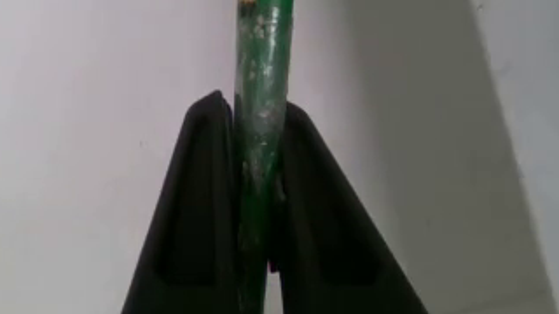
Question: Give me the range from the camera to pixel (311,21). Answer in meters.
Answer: About 0.337 m from the camera.

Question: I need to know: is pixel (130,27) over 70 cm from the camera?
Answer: no

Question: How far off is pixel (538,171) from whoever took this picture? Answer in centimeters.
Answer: Pixel (538,171) sits about 15.3 cm away.

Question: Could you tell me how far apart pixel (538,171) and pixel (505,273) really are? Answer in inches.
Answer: They're about 8.3 in apart.

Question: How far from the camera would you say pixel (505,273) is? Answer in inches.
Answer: 13.6 in from the camera.

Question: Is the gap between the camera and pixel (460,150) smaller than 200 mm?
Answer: no

